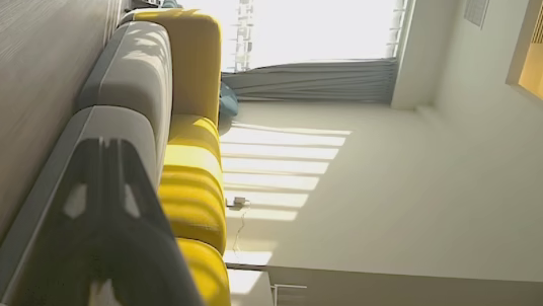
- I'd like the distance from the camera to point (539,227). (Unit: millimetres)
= 3549
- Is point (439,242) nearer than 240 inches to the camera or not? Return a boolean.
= True
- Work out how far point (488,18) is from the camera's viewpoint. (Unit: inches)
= 162.4
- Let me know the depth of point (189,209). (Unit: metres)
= 2.316
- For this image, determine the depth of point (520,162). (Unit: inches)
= 151.3
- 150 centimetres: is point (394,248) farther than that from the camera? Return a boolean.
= True
